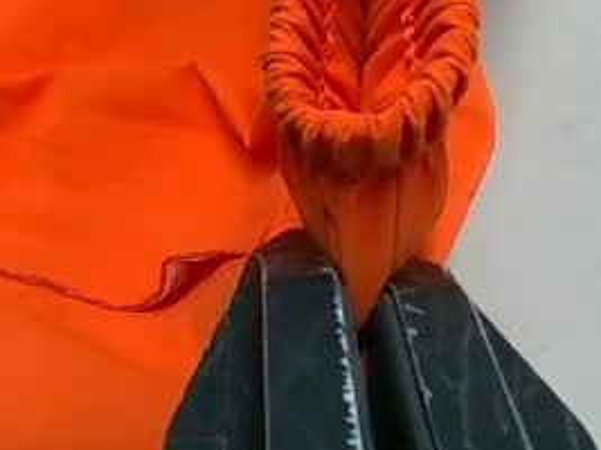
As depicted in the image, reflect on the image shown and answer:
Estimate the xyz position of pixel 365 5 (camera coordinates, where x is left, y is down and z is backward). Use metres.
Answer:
(-0.007, -0.022, -0.089)

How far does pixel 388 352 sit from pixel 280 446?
1.4 centimetres

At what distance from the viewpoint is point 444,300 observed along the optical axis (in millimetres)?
74

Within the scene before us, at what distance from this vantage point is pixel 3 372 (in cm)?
15.5

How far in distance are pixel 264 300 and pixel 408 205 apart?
1.6cm

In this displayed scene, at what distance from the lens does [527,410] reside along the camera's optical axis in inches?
2.62

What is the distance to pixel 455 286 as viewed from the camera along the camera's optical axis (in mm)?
76

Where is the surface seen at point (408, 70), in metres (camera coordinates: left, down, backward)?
(-0.010, -0.014, -0.081)

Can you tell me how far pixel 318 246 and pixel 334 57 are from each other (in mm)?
19

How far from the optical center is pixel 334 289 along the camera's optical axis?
0.074 m

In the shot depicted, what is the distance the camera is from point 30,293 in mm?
161

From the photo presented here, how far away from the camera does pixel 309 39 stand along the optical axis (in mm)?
85

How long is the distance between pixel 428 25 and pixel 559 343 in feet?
0.575

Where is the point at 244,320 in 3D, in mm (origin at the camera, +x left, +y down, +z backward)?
(5, 8, -73)

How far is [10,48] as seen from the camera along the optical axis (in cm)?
18.5

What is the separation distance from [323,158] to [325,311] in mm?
13

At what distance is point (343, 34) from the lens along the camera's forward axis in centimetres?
8.8
